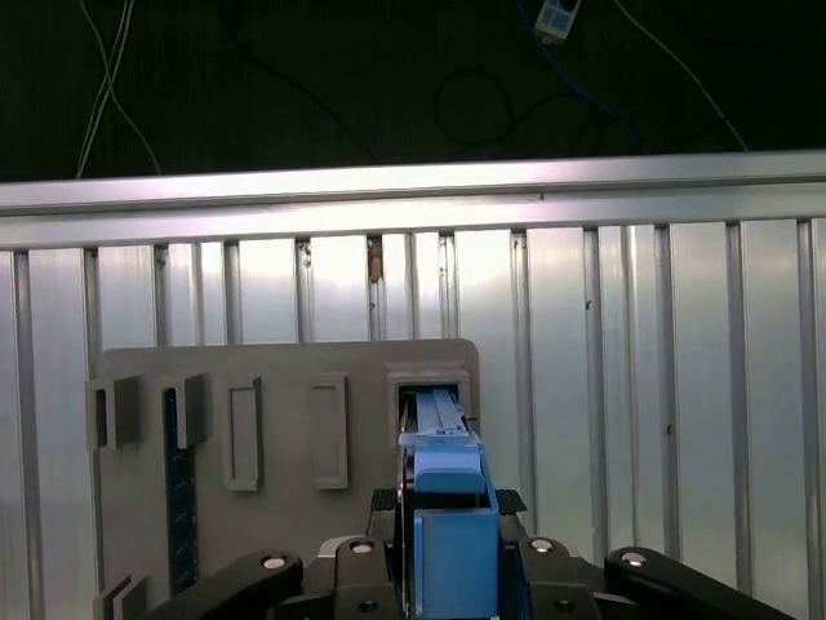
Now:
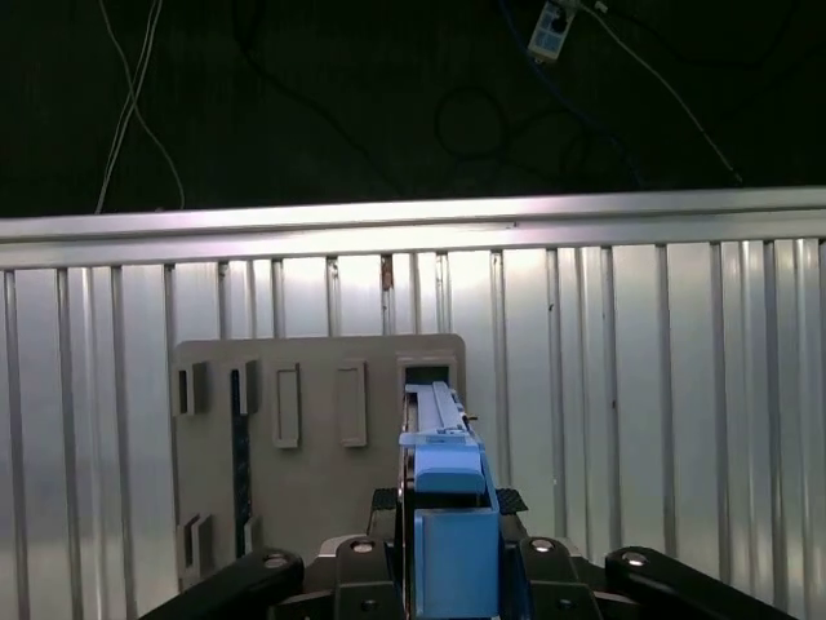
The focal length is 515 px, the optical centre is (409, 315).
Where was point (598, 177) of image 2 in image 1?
hidden
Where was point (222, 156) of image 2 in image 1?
[205, 144]
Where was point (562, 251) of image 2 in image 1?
[603, 230]
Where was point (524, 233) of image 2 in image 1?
[553, 207]
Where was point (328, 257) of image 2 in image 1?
[298, 239]
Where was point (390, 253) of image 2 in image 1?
[379, 234]
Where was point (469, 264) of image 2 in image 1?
[482, 247]
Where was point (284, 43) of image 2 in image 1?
[272, 22]
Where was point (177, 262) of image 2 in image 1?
[100, 246]
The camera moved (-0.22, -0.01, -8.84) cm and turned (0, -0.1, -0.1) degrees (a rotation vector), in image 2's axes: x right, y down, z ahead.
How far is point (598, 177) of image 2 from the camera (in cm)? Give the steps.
In image 1: hidden, so can't triangulate
Estimated depth ≈ 120.2 cm
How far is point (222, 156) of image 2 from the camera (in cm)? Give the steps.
In image 1: (205, 144)
Lens distortion: small
With the camera's turn undone = (205, 144) rotated by (0, 0.1, 0.1) degrees = (206, 144)
Shift in x = 206 − 222 = -16 px
Pixels from centre = 206 − 409 = -203 px
Depth = (focal length × move right − pixels from centre × move ahead) ÷ shift = (515 × (-0.22) − (-203) × (-8.84)) ÷ (-16) = (-113.3 − 1794.52) ÷ (-16) = -1907.82 ÷ (-16) = 119.2 cm
